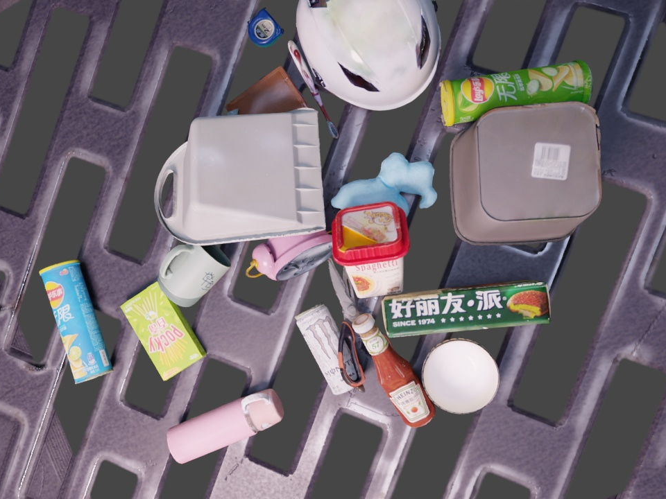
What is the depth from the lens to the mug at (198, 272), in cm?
107.3
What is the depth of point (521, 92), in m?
0.949
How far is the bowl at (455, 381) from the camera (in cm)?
101.1
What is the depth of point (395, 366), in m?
0.970
